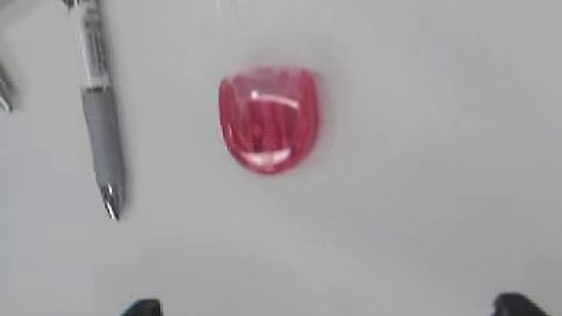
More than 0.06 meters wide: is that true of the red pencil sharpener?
no

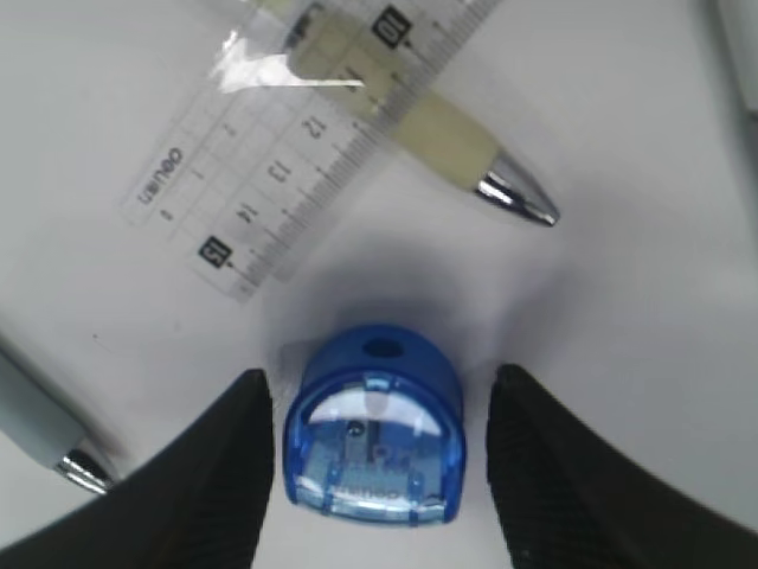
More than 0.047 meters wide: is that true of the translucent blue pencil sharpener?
no

